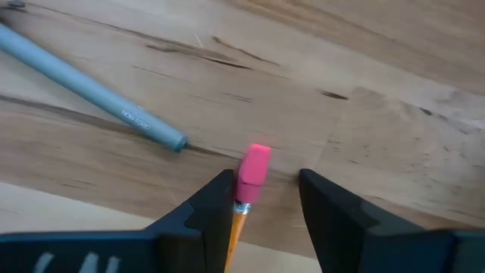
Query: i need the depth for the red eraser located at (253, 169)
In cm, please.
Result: 10.3 cm.
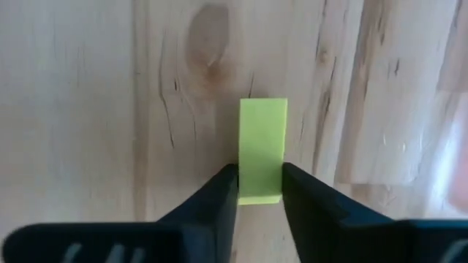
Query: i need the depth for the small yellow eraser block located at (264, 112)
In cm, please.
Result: 8.9 cm.
